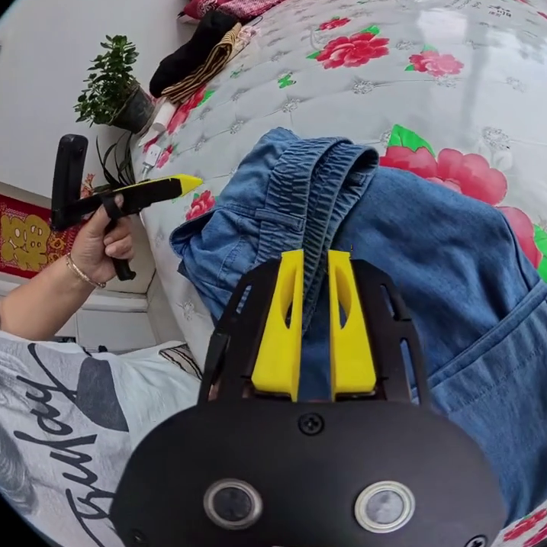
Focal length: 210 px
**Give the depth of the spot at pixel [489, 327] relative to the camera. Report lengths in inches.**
4.1

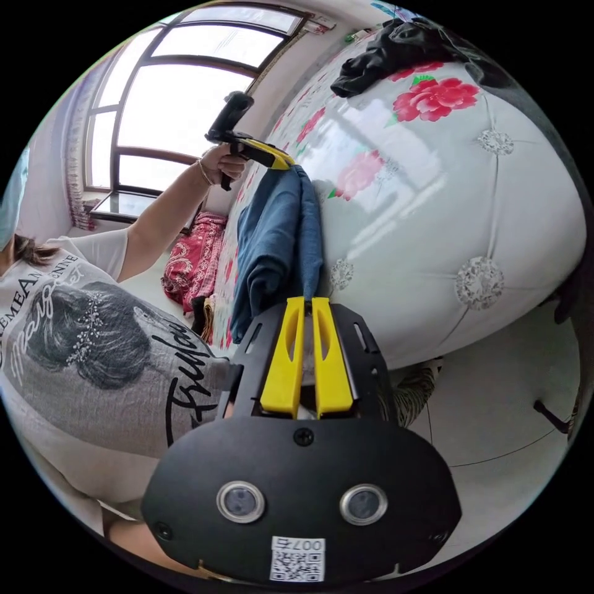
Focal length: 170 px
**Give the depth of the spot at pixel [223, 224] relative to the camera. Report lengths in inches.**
72.6

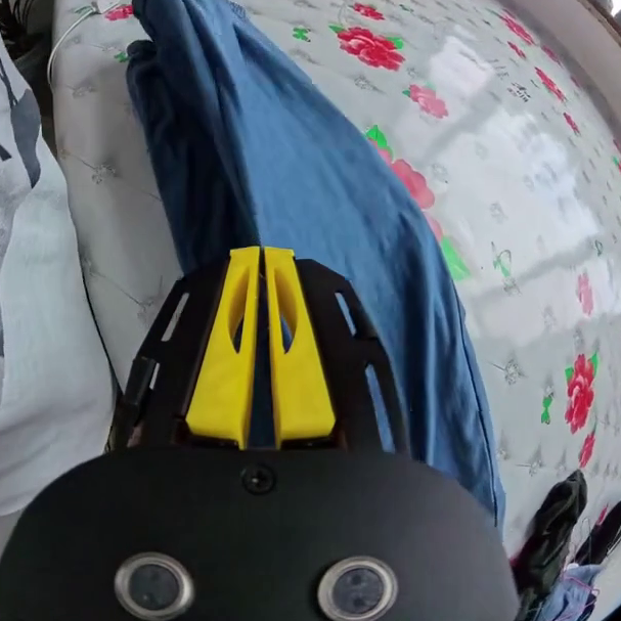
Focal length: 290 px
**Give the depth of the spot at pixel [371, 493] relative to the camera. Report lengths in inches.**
2.0

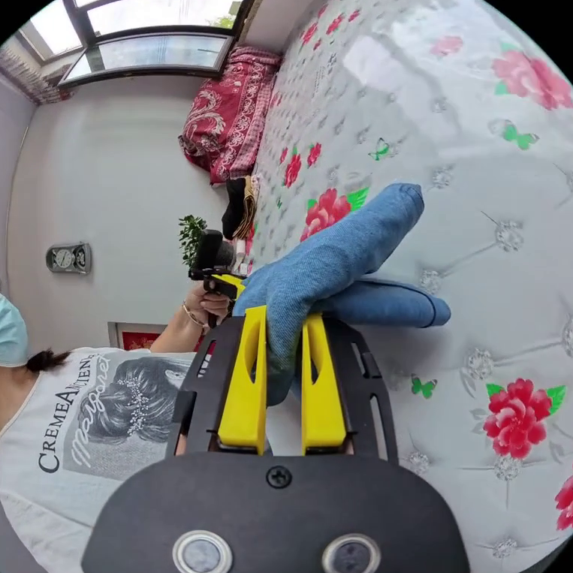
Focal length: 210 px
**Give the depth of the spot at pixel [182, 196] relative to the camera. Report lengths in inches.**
66.0

